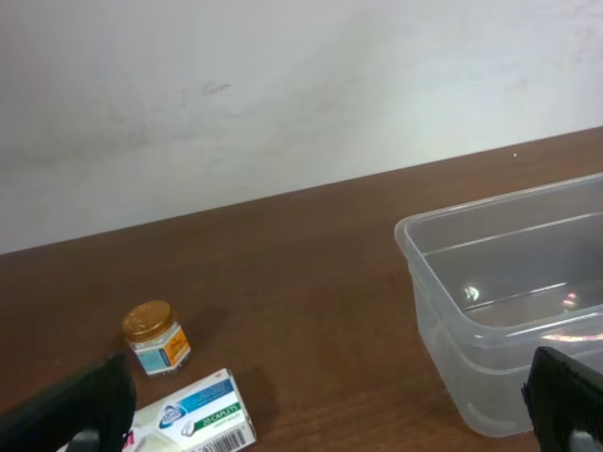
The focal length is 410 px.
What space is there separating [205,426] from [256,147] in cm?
40.8

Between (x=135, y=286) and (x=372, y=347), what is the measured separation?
11.29 inches

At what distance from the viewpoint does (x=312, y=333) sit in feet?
1.159

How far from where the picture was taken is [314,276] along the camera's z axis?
0.423 m

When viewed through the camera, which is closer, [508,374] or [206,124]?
[508,374]

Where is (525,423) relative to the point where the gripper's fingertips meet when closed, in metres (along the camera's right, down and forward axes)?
(0.128, 0.085, 0.138)

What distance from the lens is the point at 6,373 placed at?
1.271 feet

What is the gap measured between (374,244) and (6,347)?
0.386 meters

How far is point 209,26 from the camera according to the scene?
1.690 ft

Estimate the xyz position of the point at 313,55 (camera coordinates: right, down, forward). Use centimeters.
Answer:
(1.7, -22.6, 54.3)

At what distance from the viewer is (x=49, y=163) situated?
1.868 feet

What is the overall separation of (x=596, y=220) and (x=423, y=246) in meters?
0.148

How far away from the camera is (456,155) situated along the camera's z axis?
2.067 ft

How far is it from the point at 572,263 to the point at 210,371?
1.036 feet

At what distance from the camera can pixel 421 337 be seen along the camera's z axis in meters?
0.322

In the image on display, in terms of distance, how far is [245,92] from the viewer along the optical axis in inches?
21.83

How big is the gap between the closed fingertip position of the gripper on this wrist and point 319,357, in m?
0.243

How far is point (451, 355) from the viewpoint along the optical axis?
238 mm

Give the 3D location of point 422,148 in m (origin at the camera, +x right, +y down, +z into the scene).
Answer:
(0.189, -0.120, 0.620)

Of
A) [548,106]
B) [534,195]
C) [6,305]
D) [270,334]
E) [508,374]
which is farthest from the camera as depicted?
[548,106]

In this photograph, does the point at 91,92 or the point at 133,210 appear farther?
the point at 133,210

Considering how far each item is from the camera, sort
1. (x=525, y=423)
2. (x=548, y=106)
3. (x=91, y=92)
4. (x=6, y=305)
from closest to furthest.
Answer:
1. (x=525, y=423)
2. (x=6, y=305)
3. (x=91, y=92)
4. (x=548, y=106)

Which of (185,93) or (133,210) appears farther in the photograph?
(133,210)

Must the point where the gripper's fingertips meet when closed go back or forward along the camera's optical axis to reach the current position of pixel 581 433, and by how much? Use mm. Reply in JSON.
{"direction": "back", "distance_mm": 21}

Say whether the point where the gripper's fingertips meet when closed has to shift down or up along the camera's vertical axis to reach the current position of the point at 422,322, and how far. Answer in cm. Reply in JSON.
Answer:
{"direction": "down", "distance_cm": 3.9}

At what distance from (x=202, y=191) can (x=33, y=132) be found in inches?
8.68

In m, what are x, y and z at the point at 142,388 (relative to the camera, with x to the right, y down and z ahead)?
(-0.127, 0.131, 0.337)
